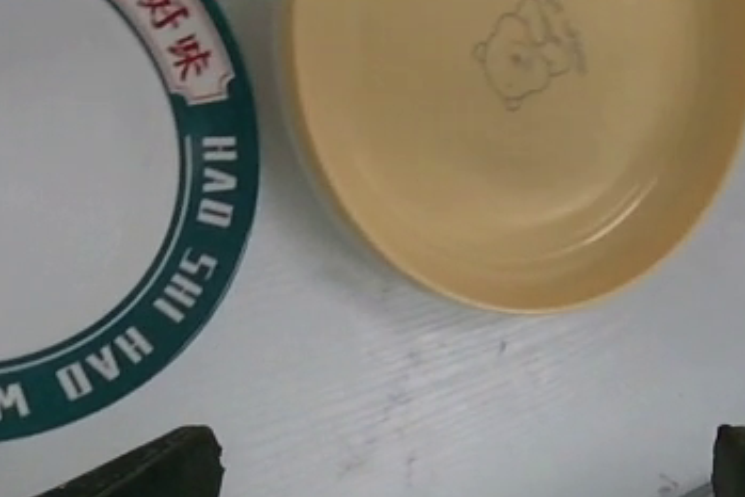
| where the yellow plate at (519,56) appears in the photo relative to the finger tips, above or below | above |
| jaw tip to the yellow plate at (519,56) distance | 8.8 inches |
